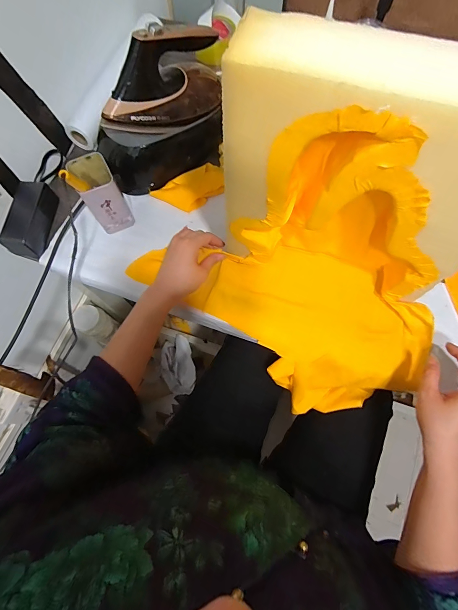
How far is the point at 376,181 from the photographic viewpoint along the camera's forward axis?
299 mm

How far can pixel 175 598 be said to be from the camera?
8.52 inches

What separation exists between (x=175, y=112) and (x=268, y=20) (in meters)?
0.335

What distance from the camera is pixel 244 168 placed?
339 mm

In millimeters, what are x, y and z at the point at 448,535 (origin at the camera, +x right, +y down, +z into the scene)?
(247, 258, 353)

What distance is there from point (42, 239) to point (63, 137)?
23.0cm

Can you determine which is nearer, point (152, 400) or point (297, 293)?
point (297, 293)

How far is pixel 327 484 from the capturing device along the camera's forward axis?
522mm

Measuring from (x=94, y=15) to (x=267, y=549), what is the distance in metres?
0.897

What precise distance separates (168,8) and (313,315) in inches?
34.76

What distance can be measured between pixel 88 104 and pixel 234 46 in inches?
21.62

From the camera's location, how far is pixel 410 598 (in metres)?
0.347

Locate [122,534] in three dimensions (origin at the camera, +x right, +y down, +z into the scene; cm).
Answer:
(-8.6, 18.5, 25.4)

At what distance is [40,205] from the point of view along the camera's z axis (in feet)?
1.868

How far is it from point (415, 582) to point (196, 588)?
0.993 feet

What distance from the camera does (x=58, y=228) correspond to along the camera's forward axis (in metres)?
0.592

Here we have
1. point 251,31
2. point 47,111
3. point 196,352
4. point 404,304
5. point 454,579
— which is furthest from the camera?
point 196,352

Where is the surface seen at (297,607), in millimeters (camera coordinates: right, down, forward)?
(54, 237, 247)

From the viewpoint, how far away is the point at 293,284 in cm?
51.8

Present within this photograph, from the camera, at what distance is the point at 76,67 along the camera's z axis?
0.613m

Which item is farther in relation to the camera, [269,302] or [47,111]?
[47,111]

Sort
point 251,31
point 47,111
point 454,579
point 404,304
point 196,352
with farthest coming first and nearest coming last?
1. point 196,352
2. point 47,111
3. point 404,304
4. point 454,579
5. point 251,31
